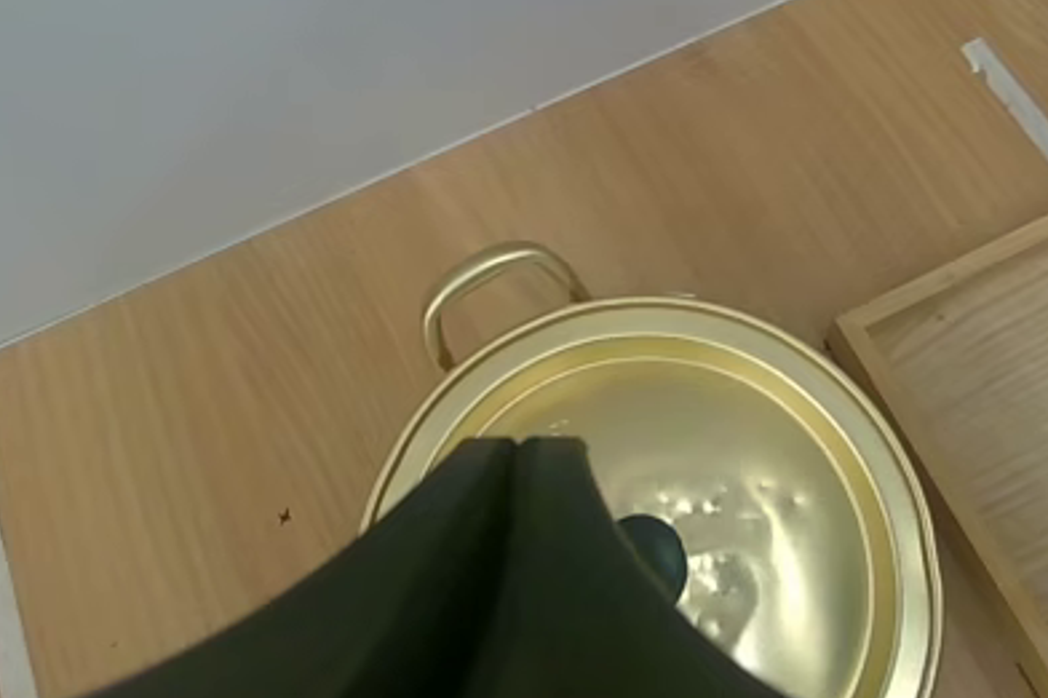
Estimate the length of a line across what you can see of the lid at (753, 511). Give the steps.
Real size ≈ 16.4 cm
Edge pixels: (441, 365), (937, 597)
Size in pixels = √((937 - 441)² + (597 - 365)²) = 548 px
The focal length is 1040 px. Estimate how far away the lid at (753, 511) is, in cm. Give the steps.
Distance from the camera = focal length · real size / size in pixels = 1040 · 16.4 / 548 = 31.1 cm
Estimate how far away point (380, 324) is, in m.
0.417
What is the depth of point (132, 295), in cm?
42.7
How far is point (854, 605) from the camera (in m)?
0.296
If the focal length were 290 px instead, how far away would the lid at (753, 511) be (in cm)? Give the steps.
Distance from the camera = focal length · real size / size in pixels = 290 · 16.4 / 548 = 8.7 cm
